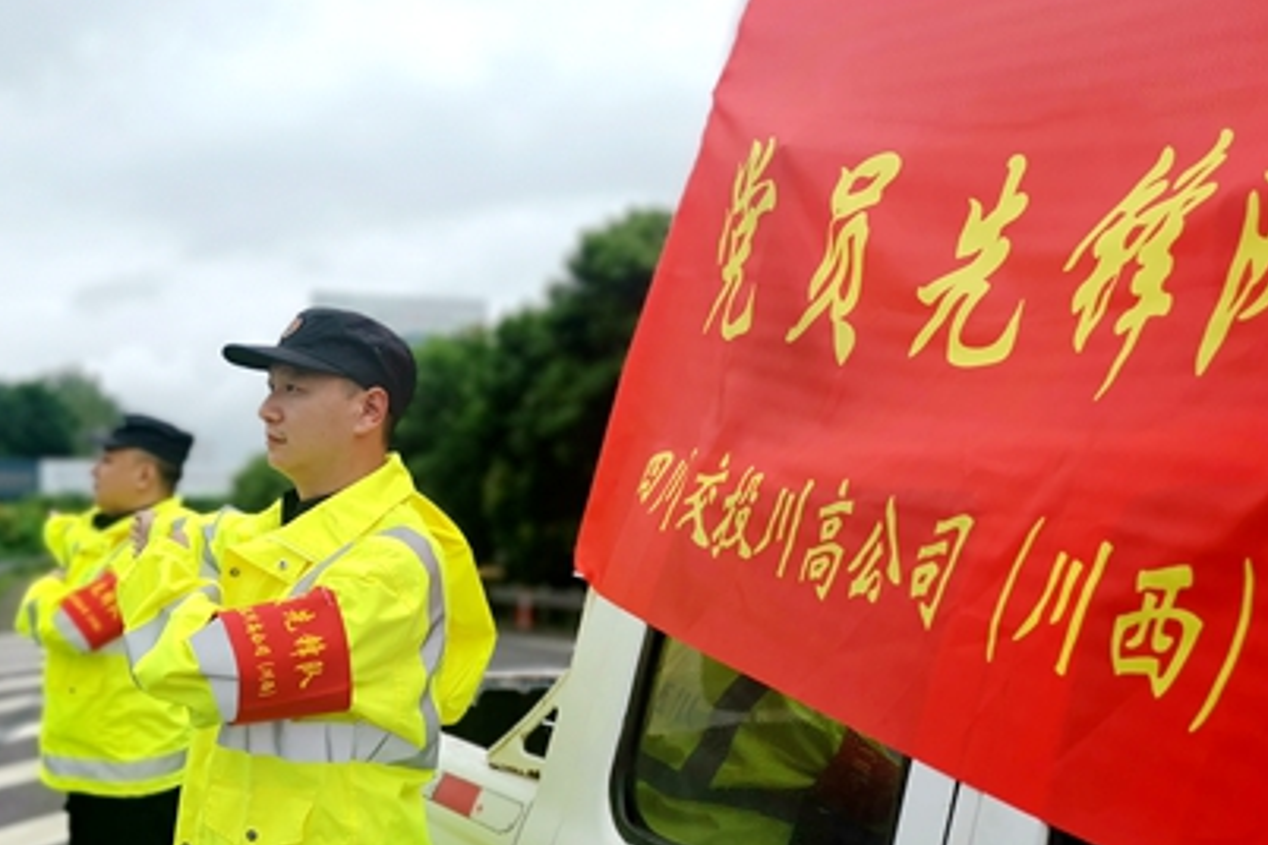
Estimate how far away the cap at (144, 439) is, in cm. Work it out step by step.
Endpoints: (111, 429), (190, 451)
Actual size ≈ 20.2 cm
Size in pixels = √((190 - 111)² + (451 - 429)²) = 82 px
Focal length ≈ 1420 px
Depth = focal length · actual size / size in pixels = 1420 · 20.2 / 82 = 349.8 cm
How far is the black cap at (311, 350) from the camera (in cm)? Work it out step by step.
Endpoints: (224, 345), (407, 409)
Actual size ≈ 28.0 cm
Size in pixels = √((407 - 224)² + (409 - 345)²) = 194 px
Depth = focal length · actual size / size in pixels = 1420 · 28.0 / 194 = 204.9 cm
